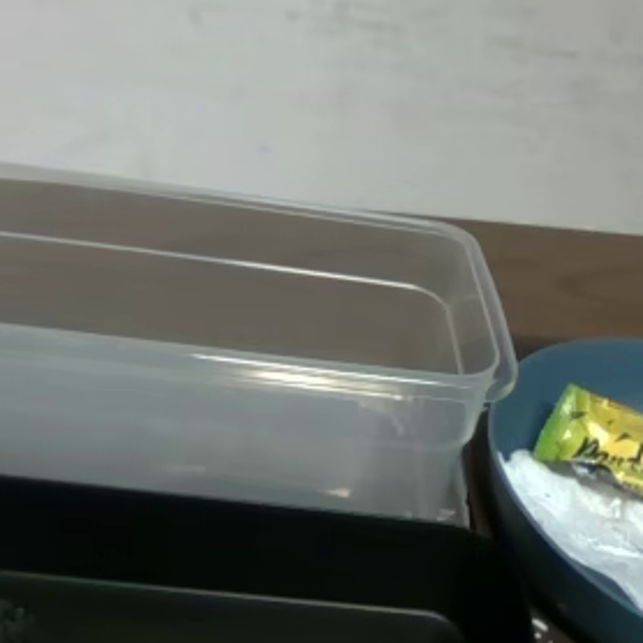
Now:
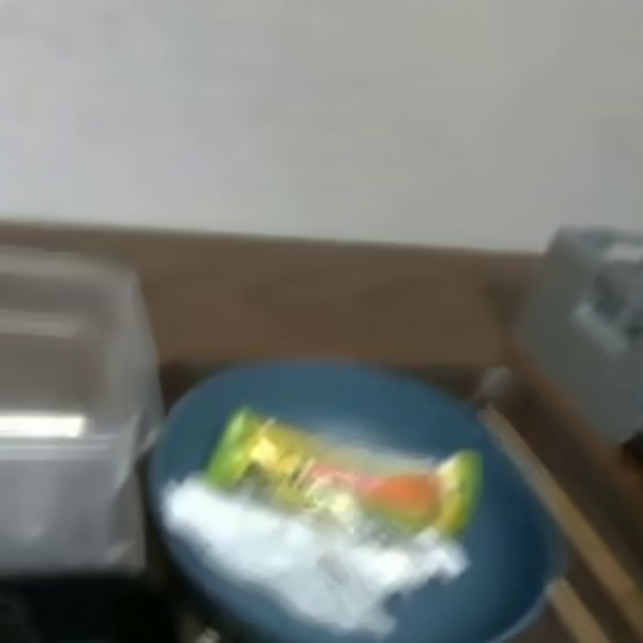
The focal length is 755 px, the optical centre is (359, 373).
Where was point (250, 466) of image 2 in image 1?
[585, 444]
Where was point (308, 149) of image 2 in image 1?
[630, 133]
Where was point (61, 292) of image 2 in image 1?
[401, 248]
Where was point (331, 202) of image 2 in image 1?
out of view
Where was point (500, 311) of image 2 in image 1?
out of view
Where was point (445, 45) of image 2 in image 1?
out of view
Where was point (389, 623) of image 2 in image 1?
out of view
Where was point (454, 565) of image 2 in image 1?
out of view
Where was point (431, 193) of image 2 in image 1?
out of view
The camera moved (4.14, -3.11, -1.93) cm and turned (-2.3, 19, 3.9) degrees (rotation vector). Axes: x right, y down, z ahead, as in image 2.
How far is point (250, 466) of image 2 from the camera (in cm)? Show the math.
Match in image 1: (585, 444)
Lens distortion: small
With the camera's turn undone = (585, 444) rotated by (2.3, -19, -3.9) degrees = (331, 404)
Shift in x = 331 - 250 = 81 px
Pixels from centre = 331 - 359 = -28 px
Depth = (focal length * move right - pixels from centre * move ahead) / shift = (755 * 4.14 - (-28) * (-1.93)) / 81 = (3125.7 - 54.04) / 81 = 3071.66 / 81 = 37.9 cm
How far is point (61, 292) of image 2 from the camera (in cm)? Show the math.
Match in image 1: (401, 248)
Lens distortion: small
With the camera's turn undone = (401, 248) rotated by (2.3, -19, -3.9) degrees = (134, 217)
Shift in y = 217 - 292 = -75 px
Pixels from centre = 217 - 373 = -156 px
Depth = (focal length * move down - pixels from centre * move ahead) / shift = (755 * (-3.11) - (-156) * (-1.93)) / (-75) = (-2348.05 - 301.08) / (-75) = -2649.13 / (-75) = 35.3 cm
